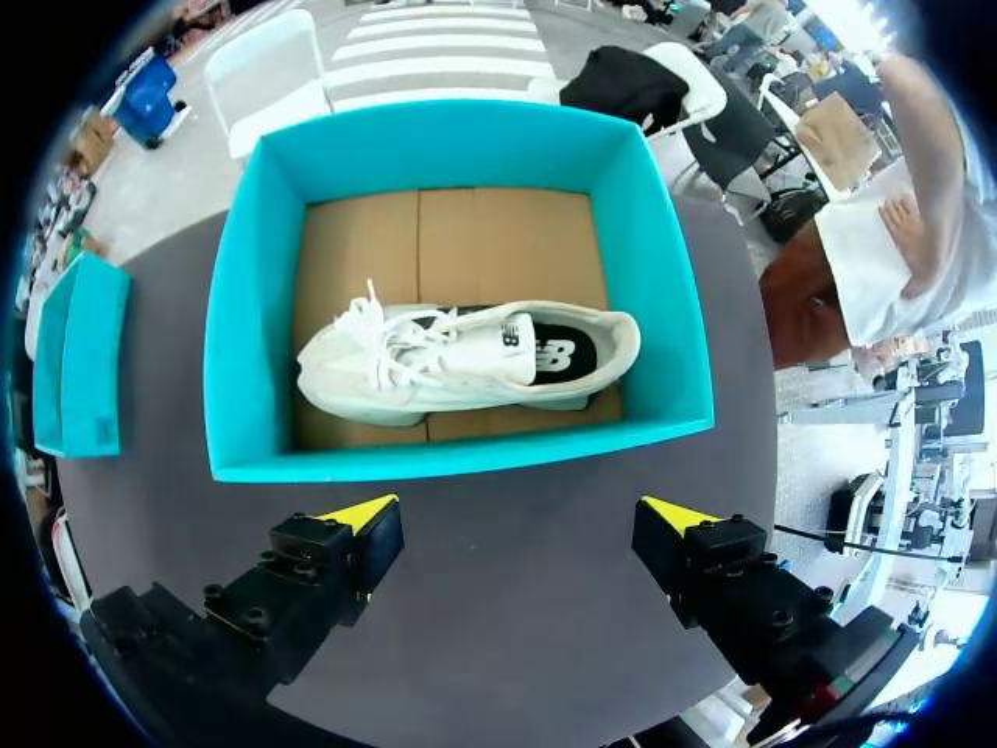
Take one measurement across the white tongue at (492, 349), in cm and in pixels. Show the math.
Real size ~ 6.9 cm
Endpoints: (438, 349), (535, 349)
Apparent size = 535 - 438 = 97 px
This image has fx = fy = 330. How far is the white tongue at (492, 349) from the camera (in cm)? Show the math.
Distance from the camera = focal length * real size / apparent size = 330 * 6.9 / 97 = 23.5 cm
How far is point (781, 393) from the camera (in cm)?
140.0
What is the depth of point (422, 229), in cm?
32.1
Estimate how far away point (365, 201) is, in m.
0.31
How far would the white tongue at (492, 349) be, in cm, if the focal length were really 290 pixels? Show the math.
Distance from the camera = focal length * real size / apparent size = 290 * 6.9 / 97 = 20.6 cm
